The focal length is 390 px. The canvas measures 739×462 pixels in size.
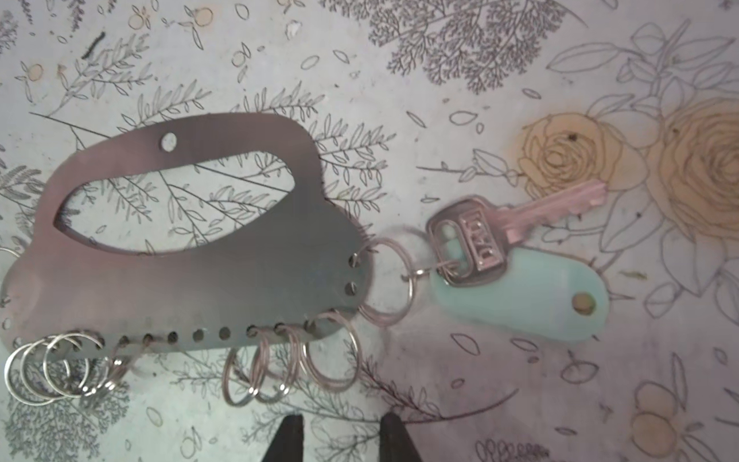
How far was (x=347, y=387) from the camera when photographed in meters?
0.122

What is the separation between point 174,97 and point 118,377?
0.104 meters

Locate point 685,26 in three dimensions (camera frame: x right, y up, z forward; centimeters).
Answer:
(9.6, 5.9, 12.3)

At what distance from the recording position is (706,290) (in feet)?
0.371

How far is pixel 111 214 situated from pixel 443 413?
142 millimetres

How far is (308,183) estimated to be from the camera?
0.136 metres

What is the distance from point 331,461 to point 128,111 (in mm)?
149

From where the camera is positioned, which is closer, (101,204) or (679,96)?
(679,96)

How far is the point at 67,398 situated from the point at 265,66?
14.2 centimetres

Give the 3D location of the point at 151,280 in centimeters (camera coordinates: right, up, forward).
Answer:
(-8.3, -1.8, 14.1)

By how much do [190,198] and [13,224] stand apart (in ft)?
0.287

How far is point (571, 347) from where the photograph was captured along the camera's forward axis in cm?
11.7

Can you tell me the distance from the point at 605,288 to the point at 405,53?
0.094 metres

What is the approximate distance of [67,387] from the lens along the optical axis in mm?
141

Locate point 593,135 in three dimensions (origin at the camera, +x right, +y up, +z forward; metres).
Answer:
(0.068, 0.028, 0.123)

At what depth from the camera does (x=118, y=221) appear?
148 mm

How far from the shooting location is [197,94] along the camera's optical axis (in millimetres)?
149

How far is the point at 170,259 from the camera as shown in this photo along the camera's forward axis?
0.463 ft

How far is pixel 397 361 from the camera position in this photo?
0.405 feet

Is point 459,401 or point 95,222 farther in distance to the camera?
point 95,222

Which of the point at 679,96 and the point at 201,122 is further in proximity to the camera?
the point at 201,122
